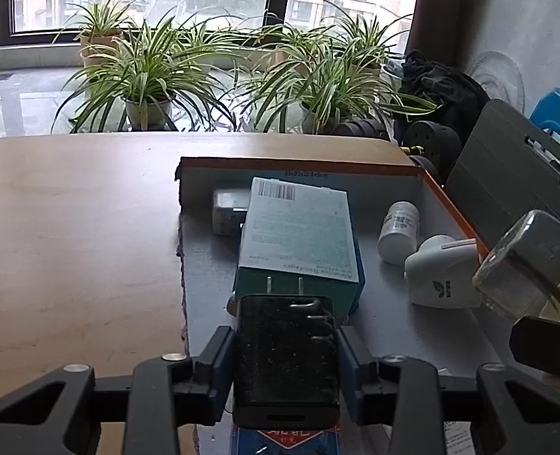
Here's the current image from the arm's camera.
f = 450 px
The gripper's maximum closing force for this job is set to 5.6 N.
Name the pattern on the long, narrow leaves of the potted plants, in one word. Striped
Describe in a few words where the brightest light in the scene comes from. Windows in the background
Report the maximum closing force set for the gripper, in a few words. 5.6 N
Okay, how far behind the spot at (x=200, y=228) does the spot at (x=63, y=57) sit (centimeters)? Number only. 122.7
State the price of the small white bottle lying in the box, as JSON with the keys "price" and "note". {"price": null, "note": "The price can't be told from the photo."}
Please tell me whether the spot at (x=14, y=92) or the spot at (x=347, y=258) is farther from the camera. spot at (x=14, y=92)
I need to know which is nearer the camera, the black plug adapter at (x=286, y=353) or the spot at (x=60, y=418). spot at (x=60, y=418)
